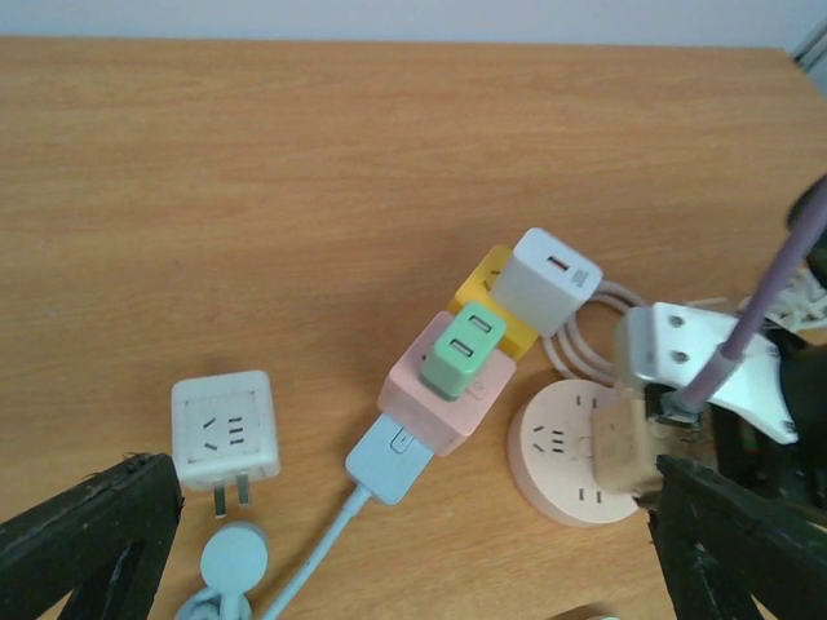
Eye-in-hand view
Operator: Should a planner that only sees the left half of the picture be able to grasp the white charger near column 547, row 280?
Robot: No.
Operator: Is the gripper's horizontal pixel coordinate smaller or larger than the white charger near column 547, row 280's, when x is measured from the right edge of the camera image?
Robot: Larger.
